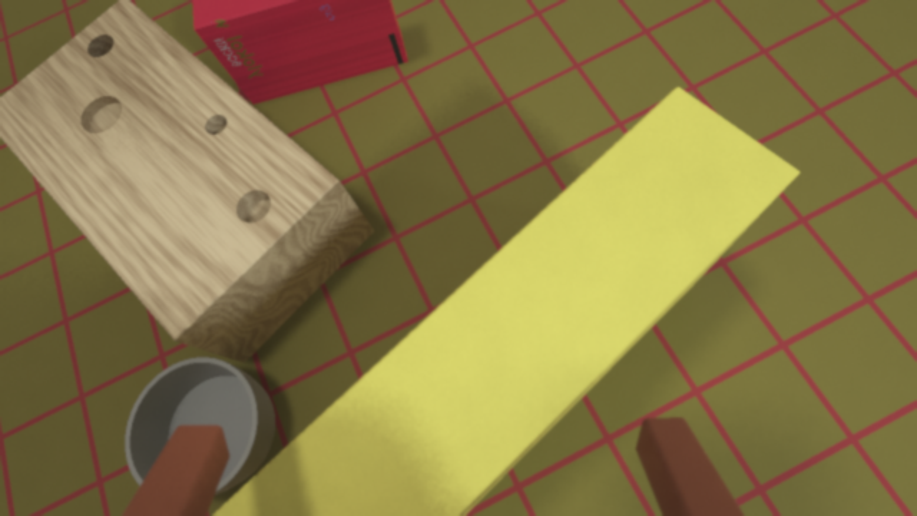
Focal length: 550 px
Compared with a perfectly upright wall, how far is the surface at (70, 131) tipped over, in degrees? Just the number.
90
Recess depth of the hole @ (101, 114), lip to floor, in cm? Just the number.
0.5
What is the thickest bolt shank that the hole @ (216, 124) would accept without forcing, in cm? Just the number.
0.9
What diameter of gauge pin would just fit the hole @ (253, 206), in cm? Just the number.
1.3
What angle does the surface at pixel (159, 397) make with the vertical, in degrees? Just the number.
7
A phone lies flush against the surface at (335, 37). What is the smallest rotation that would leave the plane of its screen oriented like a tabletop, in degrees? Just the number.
90
